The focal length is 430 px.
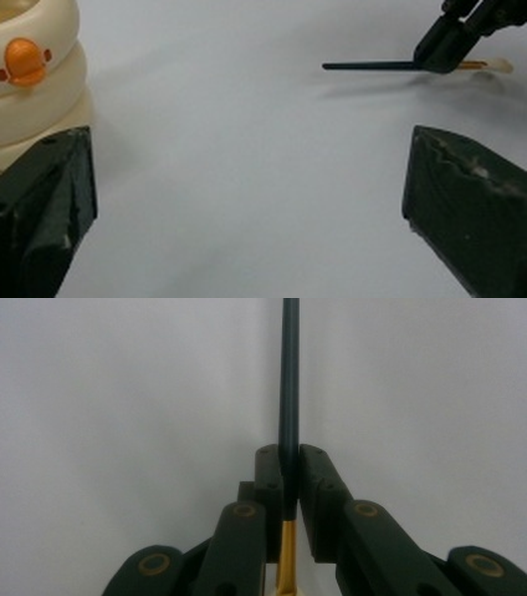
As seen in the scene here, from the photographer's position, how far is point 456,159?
0.09 m

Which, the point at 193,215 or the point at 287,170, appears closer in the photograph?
the point at 193,215

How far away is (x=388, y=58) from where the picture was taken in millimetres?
382

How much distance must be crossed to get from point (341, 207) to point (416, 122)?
107mm

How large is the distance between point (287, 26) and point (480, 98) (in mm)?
170

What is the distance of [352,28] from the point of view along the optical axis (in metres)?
0.41

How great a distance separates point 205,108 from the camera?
11.97 inches

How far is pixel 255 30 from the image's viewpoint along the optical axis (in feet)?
1.26

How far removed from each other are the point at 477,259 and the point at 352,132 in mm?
232

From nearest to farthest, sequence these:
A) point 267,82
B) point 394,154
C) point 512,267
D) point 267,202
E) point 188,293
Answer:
1. point 512,267
2. point 188,293
3. point 267,202
4. point 394,154
5. point 267,82

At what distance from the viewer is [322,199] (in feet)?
0.87

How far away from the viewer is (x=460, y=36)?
321mm

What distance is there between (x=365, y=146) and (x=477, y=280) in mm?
224

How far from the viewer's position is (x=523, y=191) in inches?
2.87

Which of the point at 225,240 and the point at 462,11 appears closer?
the point at 225,240

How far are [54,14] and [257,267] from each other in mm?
162

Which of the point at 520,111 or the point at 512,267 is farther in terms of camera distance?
the point at 520,111

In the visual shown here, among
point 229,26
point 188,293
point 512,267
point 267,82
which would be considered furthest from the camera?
point 229,26

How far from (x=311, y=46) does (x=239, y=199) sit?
0.593 feet

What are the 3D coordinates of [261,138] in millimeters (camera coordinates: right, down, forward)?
(-2, -8, 292)

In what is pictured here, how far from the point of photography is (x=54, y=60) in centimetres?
19.8

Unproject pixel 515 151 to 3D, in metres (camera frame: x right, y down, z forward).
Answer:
(0.175, 0.001, 0.321)

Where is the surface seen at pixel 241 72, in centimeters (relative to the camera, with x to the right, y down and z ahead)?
(-1.8, -6.1, 33.9)
